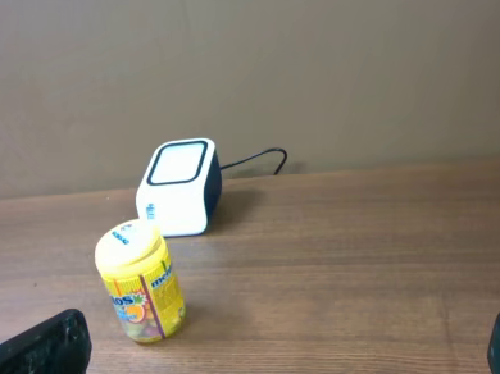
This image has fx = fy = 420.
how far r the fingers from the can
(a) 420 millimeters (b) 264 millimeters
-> (b)
